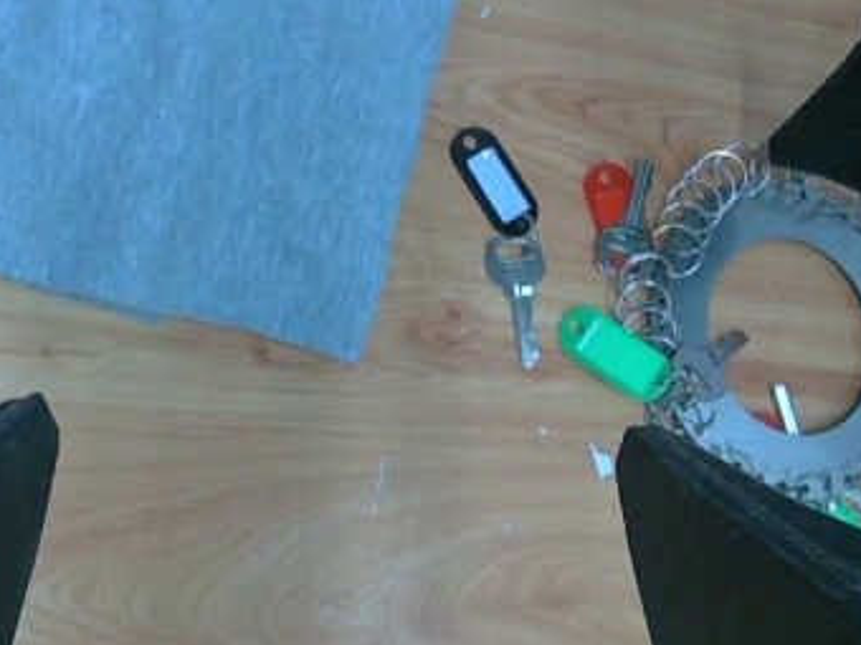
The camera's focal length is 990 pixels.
* **the small key at column 512, row 261 from gripper fingertips:** 26 cm
* **TCP lateral offset to the grey cloth square:** left by 6 cm
* **gripper advance to level with the grey cloth square:** 18 cm
